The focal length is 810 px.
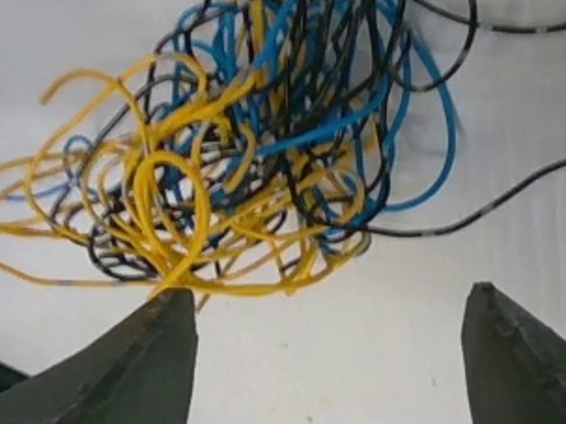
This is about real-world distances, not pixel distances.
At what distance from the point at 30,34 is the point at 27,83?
23 millimetres

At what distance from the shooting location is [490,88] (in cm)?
18.7

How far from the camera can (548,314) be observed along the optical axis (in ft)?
0.655

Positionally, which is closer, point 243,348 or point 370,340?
point 370,340

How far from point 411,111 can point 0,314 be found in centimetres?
31.1

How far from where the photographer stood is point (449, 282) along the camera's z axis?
21.8 centimetres

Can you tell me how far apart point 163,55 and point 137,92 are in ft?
0.089

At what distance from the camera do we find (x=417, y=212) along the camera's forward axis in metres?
0.216

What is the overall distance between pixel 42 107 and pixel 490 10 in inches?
8.14

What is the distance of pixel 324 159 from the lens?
0.660 ft

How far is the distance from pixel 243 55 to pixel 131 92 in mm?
70

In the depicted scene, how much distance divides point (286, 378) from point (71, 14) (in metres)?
0.150

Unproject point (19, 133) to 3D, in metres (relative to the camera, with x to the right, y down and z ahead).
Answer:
(-0.112, -0.034, 0.350)

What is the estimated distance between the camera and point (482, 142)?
0.194 m

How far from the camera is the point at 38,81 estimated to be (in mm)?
322

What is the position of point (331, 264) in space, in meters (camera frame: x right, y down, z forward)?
(0.014, 0.015, 0.238)

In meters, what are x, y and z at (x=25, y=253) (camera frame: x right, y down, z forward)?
(-0.123, 0.019, 0.392)

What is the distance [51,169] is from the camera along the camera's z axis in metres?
0.343

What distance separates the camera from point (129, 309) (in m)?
0.343
